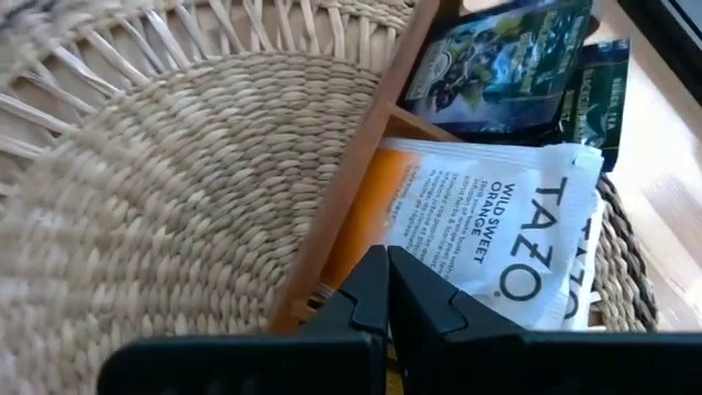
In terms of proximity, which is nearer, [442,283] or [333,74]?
[442,283]

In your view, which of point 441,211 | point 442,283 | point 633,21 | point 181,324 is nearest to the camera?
point 442,283

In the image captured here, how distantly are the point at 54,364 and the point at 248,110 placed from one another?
0.419ft

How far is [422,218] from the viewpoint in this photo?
0.382 feet

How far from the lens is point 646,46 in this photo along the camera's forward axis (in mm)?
254

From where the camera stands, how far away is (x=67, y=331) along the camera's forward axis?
0.13m

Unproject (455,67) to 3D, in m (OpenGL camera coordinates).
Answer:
(0.040, 0.053, -0.142)

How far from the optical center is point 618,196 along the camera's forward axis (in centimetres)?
21.0

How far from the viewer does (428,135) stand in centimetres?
12.9

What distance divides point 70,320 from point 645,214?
30.0cm

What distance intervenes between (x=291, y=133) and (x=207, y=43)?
0.06 m

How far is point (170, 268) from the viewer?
0.482ft

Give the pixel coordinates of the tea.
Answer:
(499,237)

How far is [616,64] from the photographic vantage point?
0.12 meters

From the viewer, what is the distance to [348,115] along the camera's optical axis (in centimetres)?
18.4

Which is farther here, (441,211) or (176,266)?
(176,266)

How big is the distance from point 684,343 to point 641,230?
0.737ft

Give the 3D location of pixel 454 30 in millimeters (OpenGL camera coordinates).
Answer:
(42, 72, -150)
